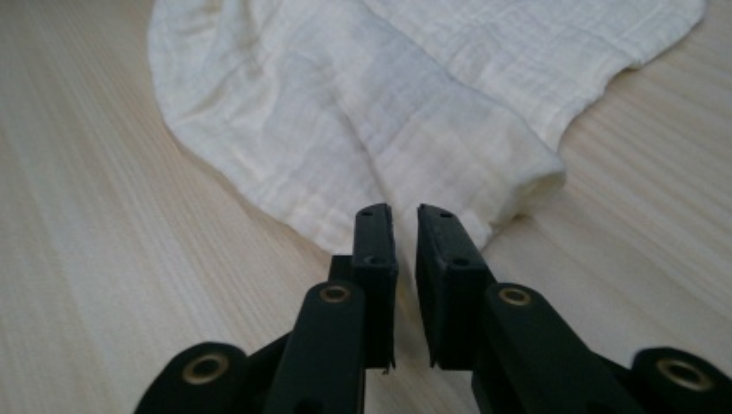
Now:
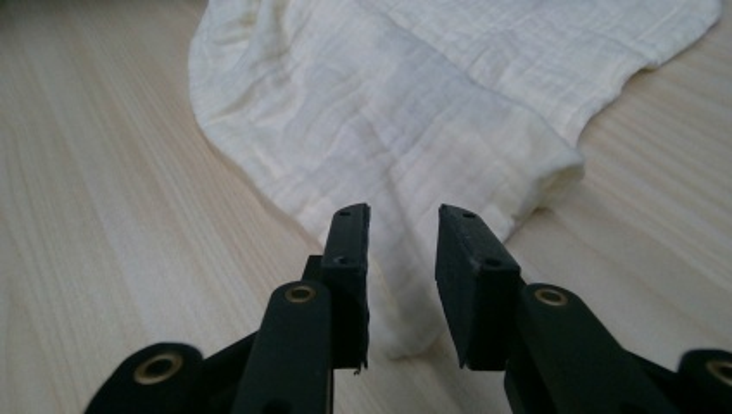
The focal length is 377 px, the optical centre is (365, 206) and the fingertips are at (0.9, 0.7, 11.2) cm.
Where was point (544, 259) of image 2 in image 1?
[521, 267]
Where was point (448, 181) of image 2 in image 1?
[424, 184]
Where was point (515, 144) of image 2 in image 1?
[494, 146]
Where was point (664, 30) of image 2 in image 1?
[648, 28]
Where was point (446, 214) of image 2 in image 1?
[423, 214]
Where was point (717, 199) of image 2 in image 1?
[696, 206]
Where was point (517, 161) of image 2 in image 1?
[496, 165]
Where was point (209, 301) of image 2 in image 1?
[165, 314]
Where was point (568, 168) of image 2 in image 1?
[549, 175]
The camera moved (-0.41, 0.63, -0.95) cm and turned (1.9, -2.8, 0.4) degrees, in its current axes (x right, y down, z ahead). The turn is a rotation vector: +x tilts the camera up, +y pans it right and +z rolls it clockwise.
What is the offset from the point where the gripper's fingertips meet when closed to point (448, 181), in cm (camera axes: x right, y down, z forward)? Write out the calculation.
In image 1: (424, 184)
Lens distortion: small
Corrected for the turn = (424, 184) rotated by (-1.9, 2.8, -0.4) degrees = (443, 196)
Shift in y = 196 − 181 = 15 px
Pixels from centre = 196 − 206 = -10 px
Depth = (focal length × move down − pixels from centre × move ahead) / shift = (377 × 0.63 − (-10) × (-0.95)) / 15 = (237.51 − 9.5) / 15 = 228.01 / 15 = 15.2 cm
Right of the camera = (x − centre x) × depth / focal length = (448 − 365) × 15.2 / 377 = 3.3 cm
Down from the camera = (y − centre y) × depth / focal length = (181 − 206) × 15.2 / 377 = -1.0 cm
From the fingertips = (right, down, depth) − fingertips = (3.3, -1.0, 15.2) − (0.9, 0.7, 11.2) = (2.4, -1.7, 4.0) cm
Between the fingers? no
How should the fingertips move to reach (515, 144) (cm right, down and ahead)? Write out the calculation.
In image 1: (494, 146)
Lens distortion: small
Corrected for the turn = (494, 146) rotated by (-1.9, 2.8, -0.4) degrees = (514, 157)
Shift in y = 157 − 144 = 13 px
Pixels from centre = 157 − 206 = -49 px
Depth = (focal length × move down − pixels from centre × move ahead) / shift = (377 × 0.63 − (-49) × (-0.95)) / 13 = (237.51 − 46.55) / 13 = 190.96 / 13 = 14.7 cm
Right of the camera = (x − centre x) × depth / focal length = (515 − 365) × 14.7 / 377 = 5.8 cm
Down from the camera = (y − centre y) × depth / focal length = (144 − 206) × 14.7 / 377 = -2.4 cm
From the fingertips = (right, down, depth) − fingertips = (5.8, -2.4, 14.7) − (0.9, 0.7, 11.2) = (4.9, -3.1, 3.5) cm
Between the fingers? no
